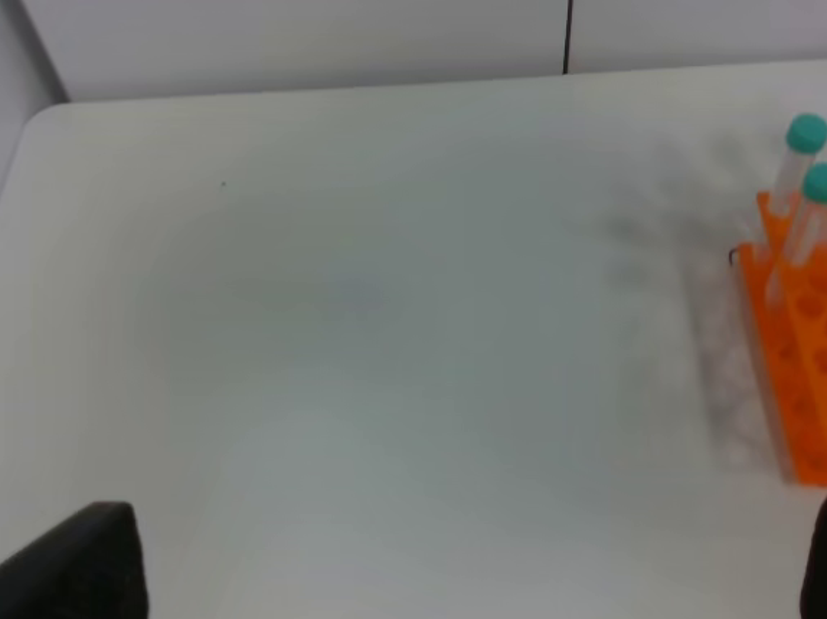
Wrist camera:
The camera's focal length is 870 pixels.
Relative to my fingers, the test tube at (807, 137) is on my right.
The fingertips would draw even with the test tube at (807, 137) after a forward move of 36.2 centimetres.
